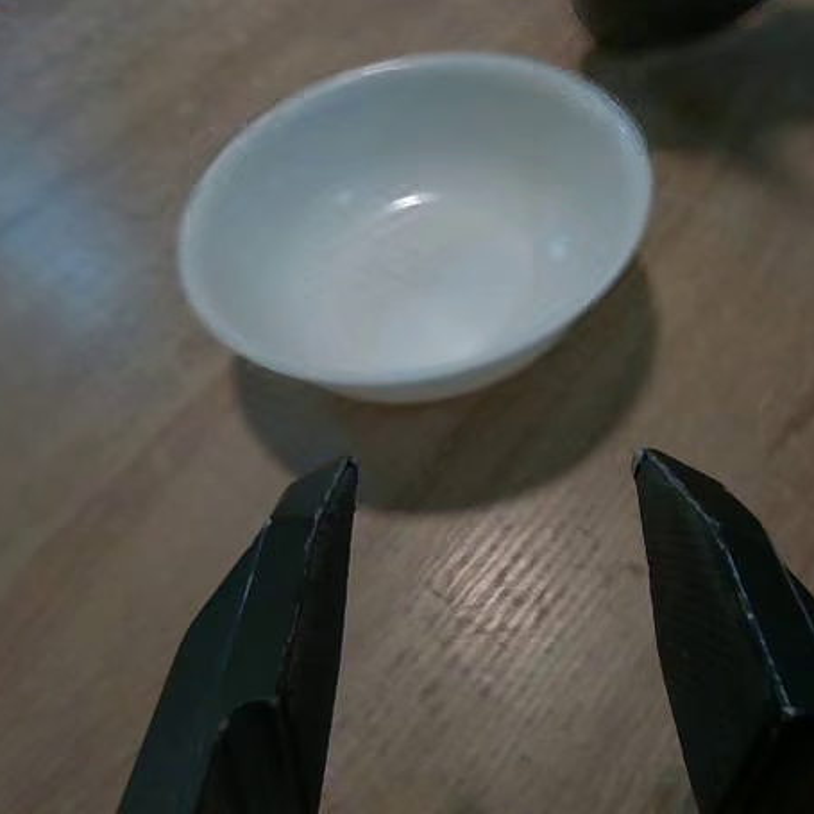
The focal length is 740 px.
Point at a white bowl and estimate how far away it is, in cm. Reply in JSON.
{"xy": [408, 228], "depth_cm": 26.7}
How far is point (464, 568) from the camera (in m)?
0.205
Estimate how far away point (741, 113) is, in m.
0.294
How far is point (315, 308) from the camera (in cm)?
25.2
